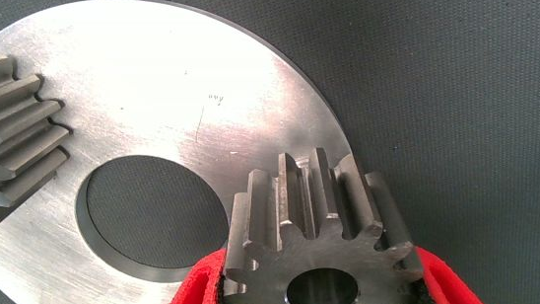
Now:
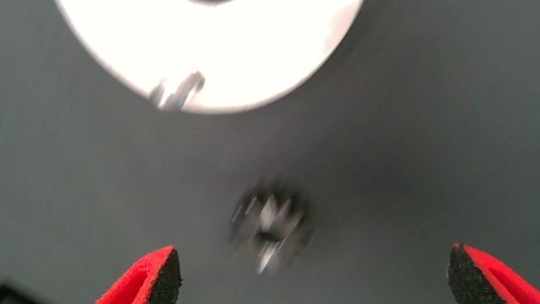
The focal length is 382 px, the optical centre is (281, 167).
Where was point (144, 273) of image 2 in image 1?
on the gripper
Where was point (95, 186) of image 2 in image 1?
out of view
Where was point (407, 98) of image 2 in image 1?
out of view
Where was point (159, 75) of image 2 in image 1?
out of view
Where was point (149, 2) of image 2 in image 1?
[89, 279]
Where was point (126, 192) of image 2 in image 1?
out of view
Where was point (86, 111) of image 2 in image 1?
out of view
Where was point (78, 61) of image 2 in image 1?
out of view
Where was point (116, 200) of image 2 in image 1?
out of view
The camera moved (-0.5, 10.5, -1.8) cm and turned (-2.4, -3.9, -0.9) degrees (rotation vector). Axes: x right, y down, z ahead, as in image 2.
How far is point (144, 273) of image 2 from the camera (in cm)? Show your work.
In image 1: it moves with the camera, so can't triangulate
Estimated depth ≈ 8.6 cm
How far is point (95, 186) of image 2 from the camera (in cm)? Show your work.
In image 1: out of view, so can't triangulate
Estimated depth ≈ 21.8 cm
